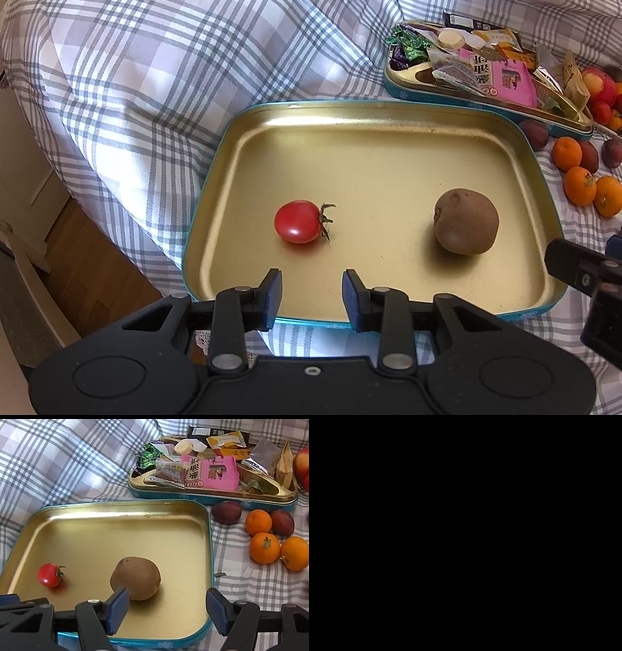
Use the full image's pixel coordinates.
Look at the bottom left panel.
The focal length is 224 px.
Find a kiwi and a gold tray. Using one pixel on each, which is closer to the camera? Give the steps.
Kiwi: pixel (135, 578), depth ≈ 23.1 cm
Gold tray: pixel (103, 533), depth ≈ 33.8 cm
Comparison: 23.1 < 33.8
Answer: kiwi
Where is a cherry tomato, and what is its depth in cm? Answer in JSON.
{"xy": [50, 574], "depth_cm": 26.7}
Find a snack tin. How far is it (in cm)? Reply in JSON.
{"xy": [210, 497], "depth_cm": 34.0}
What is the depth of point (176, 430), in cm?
48.7
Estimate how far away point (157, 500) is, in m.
0.331
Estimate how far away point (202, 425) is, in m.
0.466
